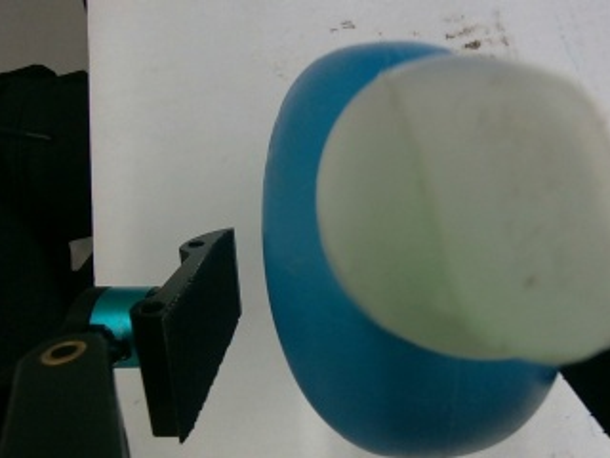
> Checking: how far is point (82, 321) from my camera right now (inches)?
Roughly 3.1 in.
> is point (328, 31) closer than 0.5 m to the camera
Yes.
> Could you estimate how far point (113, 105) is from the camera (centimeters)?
Roughly 25.6 cm.
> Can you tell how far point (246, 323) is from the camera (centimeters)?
Roughly 22.4 cm.
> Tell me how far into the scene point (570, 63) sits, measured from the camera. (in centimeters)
Roughly 24.8 cm.
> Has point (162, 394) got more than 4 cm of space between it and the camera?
Yes.
